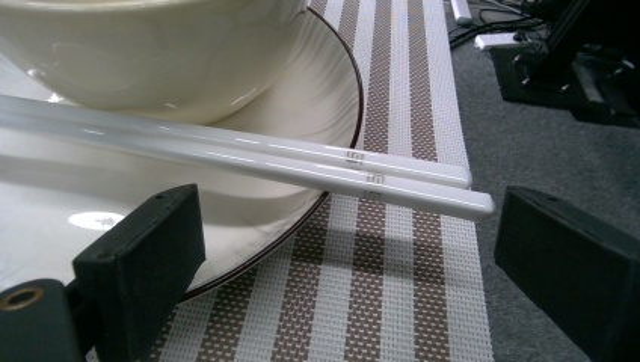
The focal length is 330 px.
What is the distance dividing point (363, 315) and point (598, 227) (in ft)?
0.23

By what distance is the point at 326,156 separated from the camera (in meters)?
0.09

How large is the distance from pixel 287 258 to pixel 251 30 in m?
0.08

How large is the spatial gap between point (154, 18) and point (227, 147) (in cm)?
3.5

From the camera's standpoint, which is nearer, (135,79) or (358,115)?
(135,79)

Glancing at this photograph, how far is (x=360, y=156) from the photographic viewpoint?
89 millimetres

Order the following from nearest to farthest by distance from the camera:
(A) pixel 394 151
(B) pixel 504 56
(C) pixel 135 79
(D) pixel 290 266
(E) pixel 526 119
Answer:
(C) pixel 135 79
(D) pixel 290 266
(A) pixel 394 151
(E) pixel 526 119
(B) pixel 504 56

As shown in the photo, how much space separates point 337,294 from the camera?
114 millimetres

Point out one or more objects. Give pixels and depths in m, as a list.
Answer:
- cream bowl (142,41): 0.082 m
- plate (320,113): 0.144 m

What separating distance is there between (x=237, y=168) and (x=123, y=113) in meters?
0.04

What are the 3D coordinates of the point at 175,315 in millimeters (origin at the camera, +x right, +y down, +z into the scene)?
(-47, 45, 108)

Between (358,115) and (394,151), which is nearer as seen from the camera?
(358,115)

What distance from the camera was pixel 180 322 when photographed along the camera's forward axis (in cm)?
10.7

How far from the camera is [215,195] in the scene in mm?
126

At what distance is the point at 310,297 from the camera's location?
0.372ft

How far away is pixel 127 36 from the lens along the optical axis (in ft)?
0.26

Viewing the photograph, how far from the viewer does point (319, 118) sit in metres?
0.14

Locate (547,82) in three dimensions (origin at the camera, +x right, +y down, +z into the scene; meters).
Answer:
(0.875, -0.378, 1.250)
